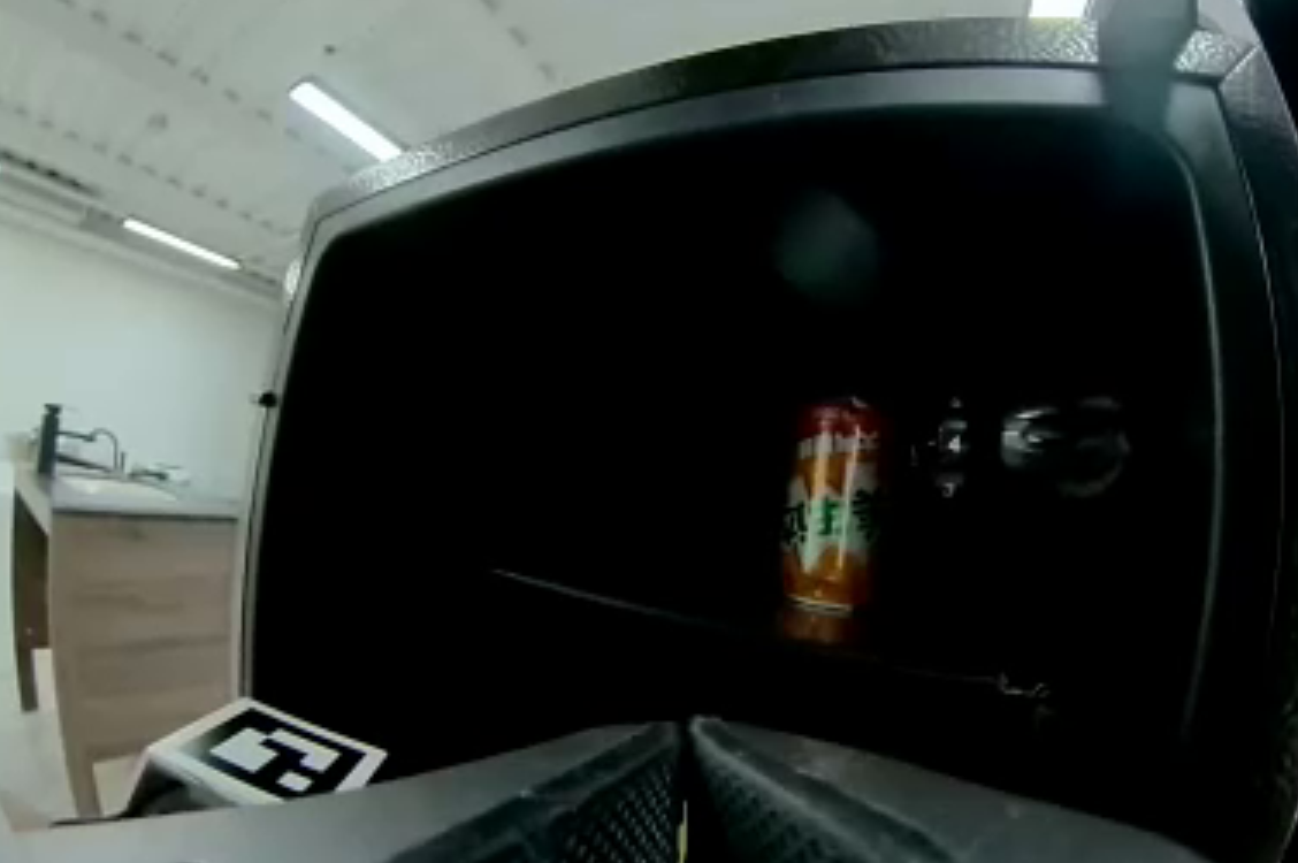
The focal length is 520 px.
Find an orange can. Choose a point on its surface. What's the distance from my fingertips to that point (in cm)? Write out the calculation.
Where the fingertips would meet: at (654, 692), depth ≈ 10.7 cm
Orange can: at (830, 519), depth ≈ 28.6 cm
Forward = object depth - fingertip depth = 28.6 - 10.7 = 17.9 cm
Right of the fingertips ≈ 8.6 cm
Down from the fingertips ≈ -1.1 cm
Total distance = √(forward² + right² + down²) = √(17.9² + 8.6² + (-1.1)²) = 19.9 cm
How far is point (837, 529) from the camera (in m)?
0.284
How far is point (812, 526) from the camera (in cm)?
29.0
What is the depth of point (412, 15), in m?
1.996
